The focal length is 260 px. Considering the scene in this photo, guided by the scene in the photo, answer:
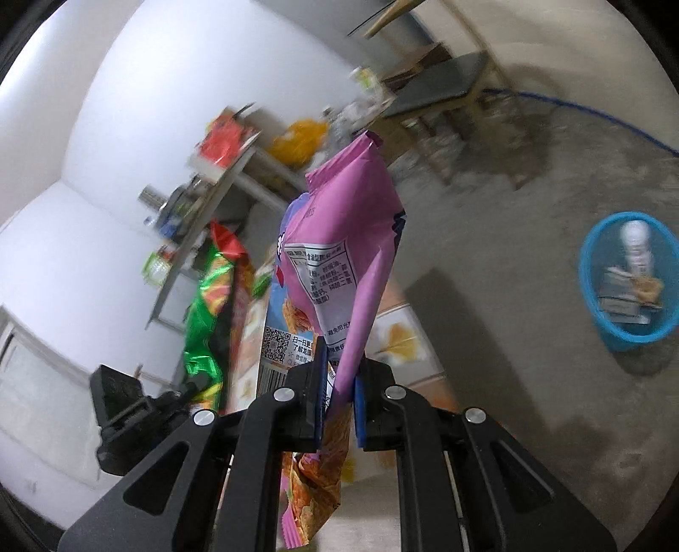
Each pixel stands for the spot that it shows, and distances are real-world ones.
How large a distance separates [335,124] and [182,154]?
1560mm

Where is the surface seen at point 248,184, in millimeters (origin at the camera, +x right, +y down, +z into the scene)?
(-362, -398, 991)

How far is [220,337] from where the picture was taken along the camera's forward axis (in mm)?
244

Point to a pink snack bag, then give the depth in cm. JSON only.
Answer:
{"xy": [343, 254], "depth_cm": 9.8}

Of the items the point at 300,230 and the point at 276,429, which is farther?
the point at 300,230

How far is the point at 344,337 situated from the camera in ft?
0.350

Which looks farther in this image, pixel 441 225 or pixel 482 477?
pixel 441 225

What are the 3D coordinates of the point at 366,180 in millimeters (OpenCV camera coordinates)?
(11, -35, 87)

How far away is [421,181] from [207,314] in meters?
1.194

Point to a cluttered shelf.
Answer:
[212,187]

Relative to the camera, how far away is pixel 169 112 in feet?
5.328

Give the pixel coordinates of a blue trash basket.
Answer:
(628, 280)

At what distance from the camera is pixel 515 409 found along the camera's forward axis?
1.492ft

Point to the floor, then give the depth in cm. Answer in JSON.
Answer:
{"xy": [509, 212], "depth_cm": 71.4}

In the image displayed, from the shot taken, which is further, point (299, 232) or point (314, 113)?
point (314, 113)

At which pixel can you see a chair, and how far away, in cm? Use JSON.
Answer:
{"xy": [441, 85], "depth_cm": 59.9}

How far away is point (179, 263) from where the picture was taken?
116.7 centimetres

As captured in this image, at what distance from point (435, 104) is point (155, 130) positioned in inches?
94.21

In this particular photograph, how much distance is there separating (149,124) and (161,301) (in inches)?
68.38

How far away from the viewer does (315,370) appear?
9.8 centimetres

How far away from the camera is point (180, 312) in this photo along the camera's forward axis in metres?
1.768

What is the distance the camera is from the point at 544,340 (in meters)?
0.477
